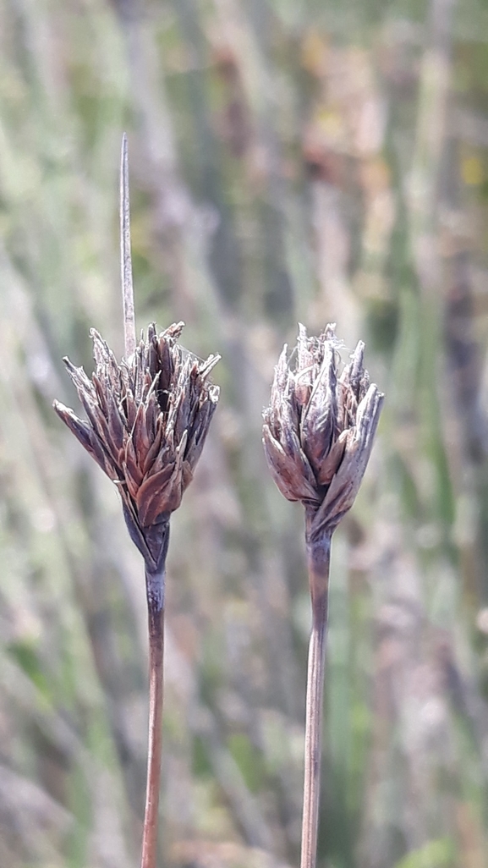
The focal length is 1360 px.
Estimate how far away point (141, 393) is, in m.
0.092
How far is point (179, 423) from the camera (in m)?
0.092
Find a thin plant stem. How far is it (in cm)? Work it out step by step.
Pixel: (127, 256)
Edge pixels: (123, 133), (128, 357)
Size in pixels = sqrt((128 - 123)^2 + (357 - 133)^2) = 224 px
Physical size ≈ 1.5 cm
Depth = focal length * physical size / size in pixels = 1360 * 1.5 / 224 = 9.1 cm
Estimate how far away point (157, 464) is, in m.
0.091
